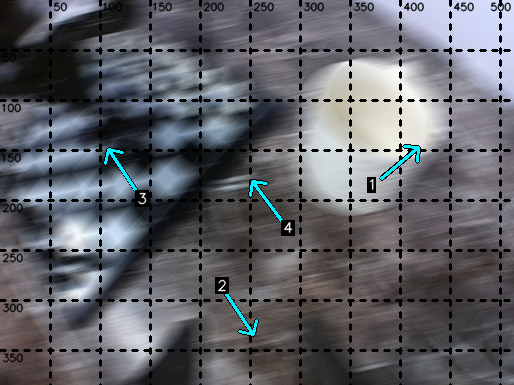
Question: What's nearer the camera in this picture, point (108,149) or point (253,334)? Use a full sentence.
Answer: Looking at point (108,149) and point (253,334), the camera sits closer to point (253,334).

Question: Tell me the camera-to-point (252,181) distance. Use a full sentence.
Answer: The camera sees point (252,181) at a depth of 241 mm.

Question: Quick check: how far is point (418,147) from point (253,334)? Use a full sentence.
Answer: In the real scene, point (418,147) and point (253,334) are separated by 186 mm, point to point.

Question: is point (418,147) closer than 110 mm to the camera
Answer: No.

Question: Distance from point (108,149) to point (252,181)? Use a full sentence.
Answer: Point (252,181) and point (108,149) sit about 147 mm from each other.

